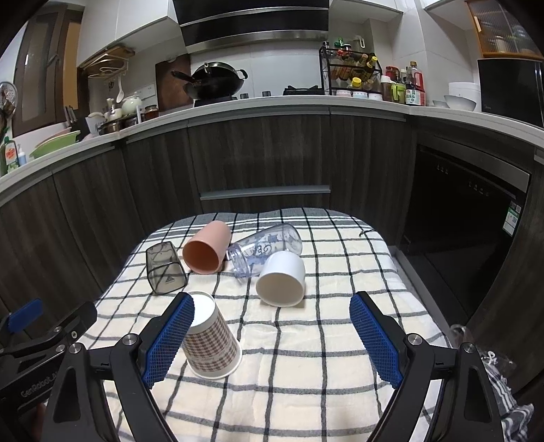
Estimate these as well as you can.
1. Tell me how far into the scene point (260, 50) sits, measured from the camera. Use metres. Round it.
Somewhere near 1.11 metres.
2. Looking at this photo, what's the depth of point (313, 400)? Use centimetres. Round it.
Around 17 centimetres.
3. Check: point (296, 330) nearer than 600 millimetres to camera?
Yes
